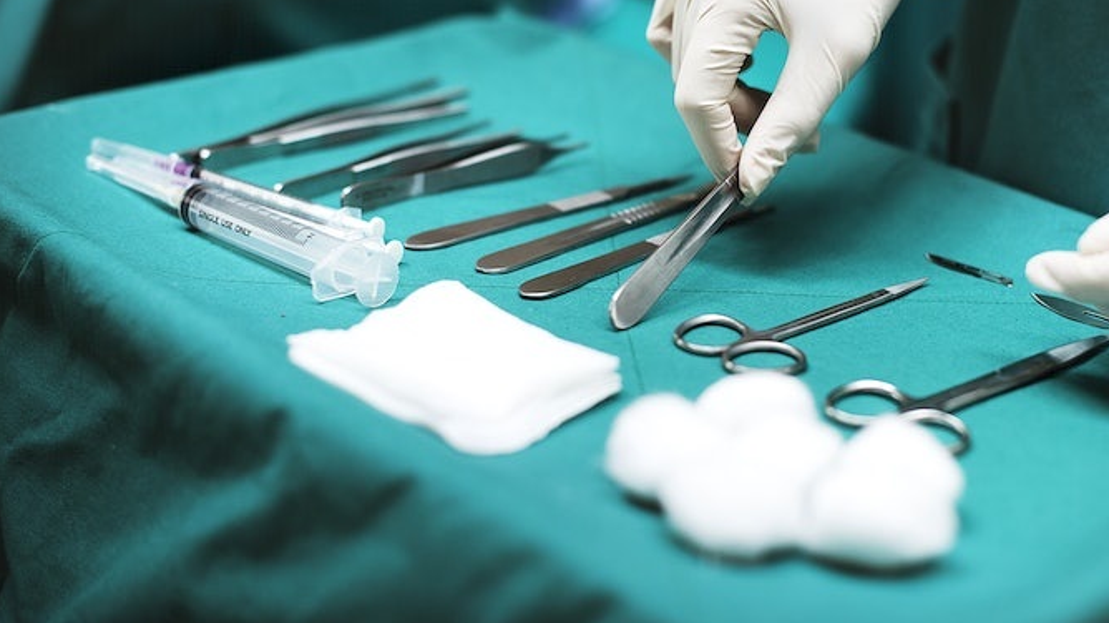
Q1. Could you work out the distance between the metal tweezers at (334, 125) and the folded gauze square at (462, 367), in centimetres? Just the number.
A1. 31.4

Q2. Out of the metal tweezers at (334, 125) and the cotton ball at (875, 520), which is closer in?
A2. cotton ball

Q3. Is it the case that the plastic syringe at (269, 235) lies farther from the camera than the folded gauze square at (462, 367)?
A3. Yes

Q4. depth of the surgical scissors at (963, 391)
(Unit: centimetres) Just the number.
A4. 73.1

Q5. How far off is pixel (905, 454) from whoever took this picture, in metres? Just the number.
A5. 0.641

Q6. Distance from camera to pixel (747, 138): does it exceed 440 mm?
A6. Yes

